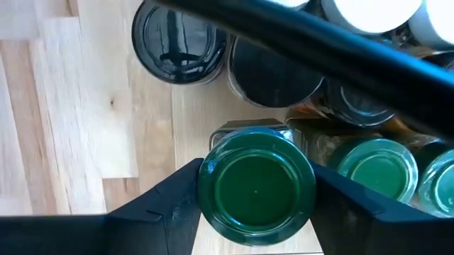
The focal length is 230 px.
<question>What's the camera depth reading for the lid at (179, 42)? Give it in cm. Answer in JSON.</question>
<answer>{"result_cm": 10.6}</answer>
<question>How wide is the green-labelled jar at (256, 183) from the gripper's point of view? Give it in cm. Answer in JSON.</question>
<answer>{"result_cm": 4.4}</answer>
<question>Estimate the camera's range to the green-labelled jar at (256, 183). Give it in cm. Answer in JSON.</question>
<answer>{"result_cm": 8.6}</answer>
